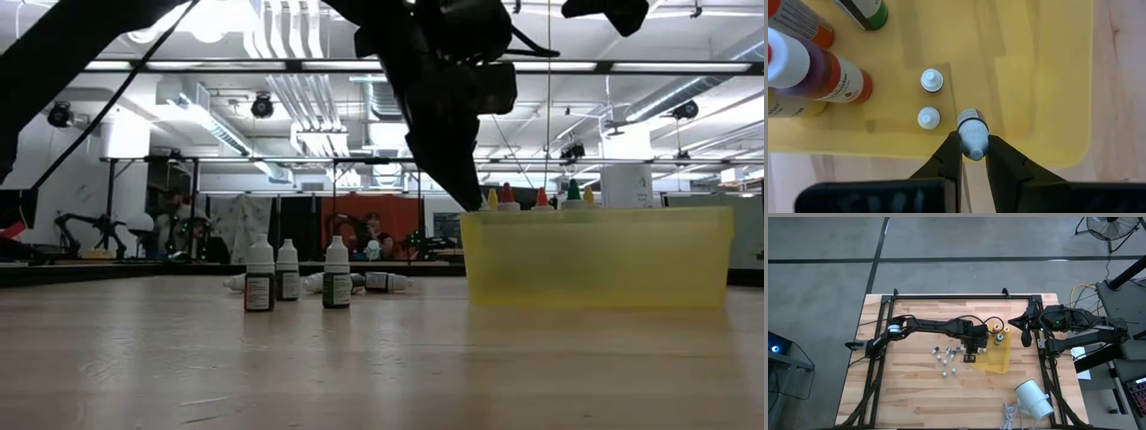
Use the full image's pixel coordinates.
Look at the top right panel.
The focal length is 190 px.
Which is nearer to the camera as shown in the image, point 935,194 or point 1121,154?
point 935,194

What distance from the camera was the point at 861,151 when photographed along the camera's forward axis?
0.589 ft

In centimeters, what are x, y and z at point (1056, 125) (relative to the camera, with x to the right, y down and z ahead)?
(9.9, 1.8, 19.2)

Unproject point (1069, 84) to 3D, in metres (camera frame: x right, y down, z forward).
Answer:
(0.114, -0.025, 0.195)

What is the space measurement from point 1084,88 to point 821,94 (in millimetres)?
229

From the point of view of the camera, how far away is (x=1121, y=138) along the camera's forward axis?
0.196m

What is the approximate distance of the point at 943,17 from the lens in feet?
0.625

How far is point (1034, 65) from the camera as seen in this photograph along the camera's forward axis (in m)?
0.194

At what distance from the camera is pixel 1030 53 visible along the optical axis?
0.194 meters

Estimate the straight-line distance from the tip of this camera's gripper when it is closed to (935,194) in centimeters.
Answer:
7.5

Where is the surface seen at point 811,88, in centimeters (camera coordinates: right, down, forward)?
(-8.4, -1.1, 10.8)

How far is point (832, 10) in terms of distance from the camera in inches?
7.23

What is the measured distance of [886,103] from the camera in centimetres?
18.3

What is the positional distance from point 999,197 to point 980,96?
121 mm

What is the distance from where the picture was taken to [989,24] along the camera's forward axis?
0.193m

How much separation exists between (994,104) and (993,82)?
0.073 ft

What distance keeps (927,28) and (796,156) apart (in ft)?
0.566

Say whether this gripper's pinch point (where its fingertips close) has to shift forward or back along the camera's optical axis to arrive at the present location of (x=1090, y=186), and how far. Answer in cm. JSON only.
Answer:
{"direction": "back", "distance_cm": 7.3}

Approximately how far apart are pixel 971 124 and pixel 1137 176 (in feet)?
0.680

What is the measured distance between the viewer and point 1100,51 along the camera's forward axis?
0.199 metres

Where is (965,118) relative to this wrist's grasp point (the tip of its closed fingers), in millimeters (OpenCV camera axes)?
(-6, -13, 7)

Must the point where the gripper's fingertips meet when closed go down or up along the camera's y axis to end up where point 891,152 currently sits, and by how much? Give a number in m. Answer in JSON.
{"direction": "down", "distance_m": 0.023}

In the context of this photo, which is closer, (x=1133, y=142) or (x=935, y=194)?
(x=935, y=194)

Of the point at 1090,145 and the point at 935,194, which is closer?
the point at 935,194

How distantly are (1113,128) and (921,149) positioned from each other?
0.198 m
